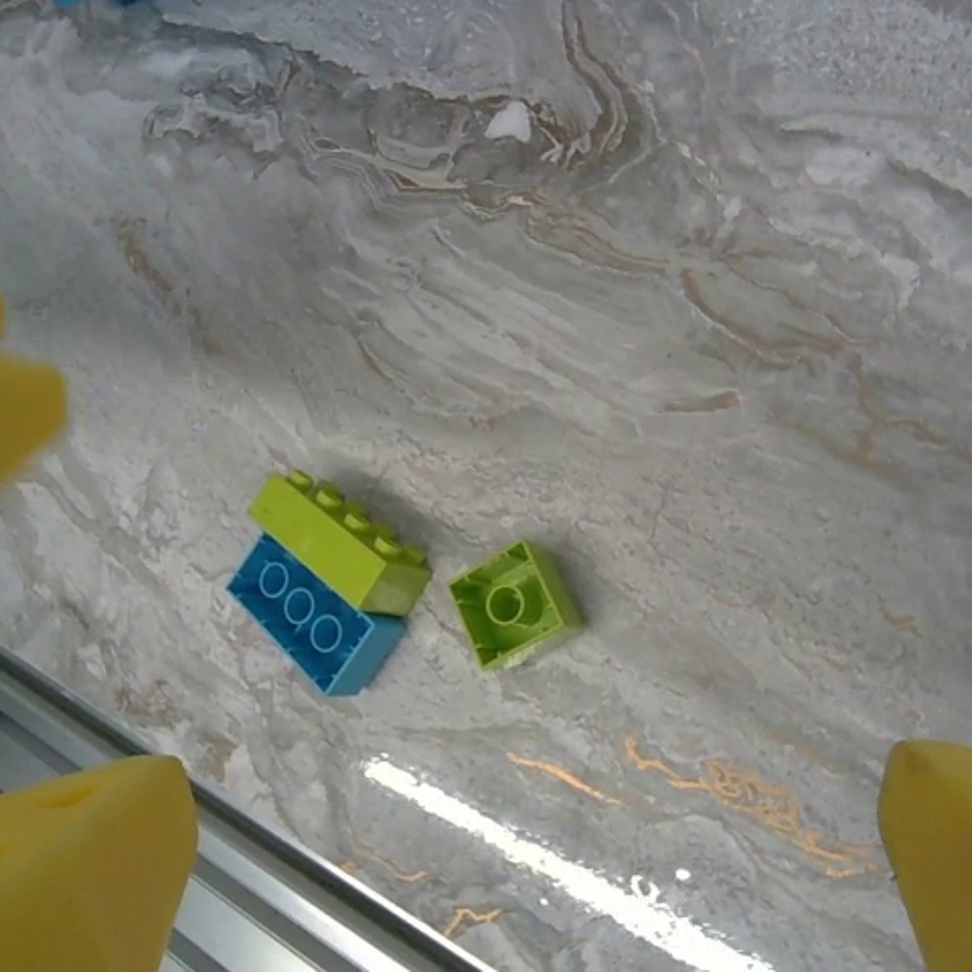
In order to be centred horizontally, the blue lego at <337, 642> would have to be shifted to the right.
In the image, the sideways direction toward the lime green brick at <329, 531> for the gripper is left.
